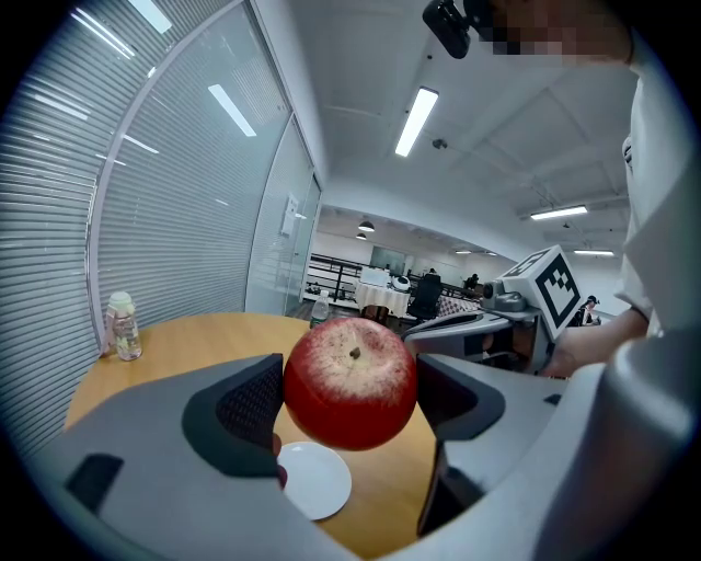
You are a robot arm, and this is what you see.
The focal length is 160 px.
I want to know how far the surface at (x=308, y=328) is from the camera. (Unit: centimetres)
78.8 centimetres, roughly.
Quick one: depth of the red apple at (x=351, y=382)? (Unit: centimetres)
Roughly 6.0 centimetres.
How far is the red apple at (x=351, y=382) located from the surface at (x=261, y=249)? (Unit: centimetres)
About 159.1 centimetres.
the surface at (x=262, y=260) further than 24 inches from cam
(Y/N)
Y
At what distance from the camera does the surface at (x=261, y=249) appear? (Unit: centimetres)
Around 138.8 centimetres.
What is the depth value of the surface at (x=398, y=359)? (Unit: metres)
Its depth is about 0.069 metres.
